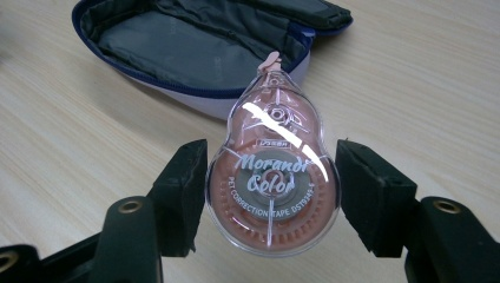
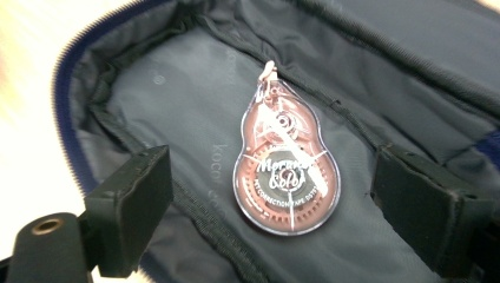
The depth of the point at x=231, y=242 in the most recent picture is 0.123 m.
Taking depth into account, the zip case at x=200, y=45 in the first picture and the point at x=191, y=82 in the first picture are 0.056 m apart.
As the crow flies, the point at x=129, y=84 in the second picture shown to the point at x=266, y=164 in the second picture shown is 0.100 m.
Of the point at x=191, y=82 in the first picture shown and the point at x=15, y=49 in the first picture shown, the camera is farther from the point at x=15, y=49 in the first picture shown.
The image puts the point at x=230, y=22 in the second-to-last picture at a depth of 0.275 m.
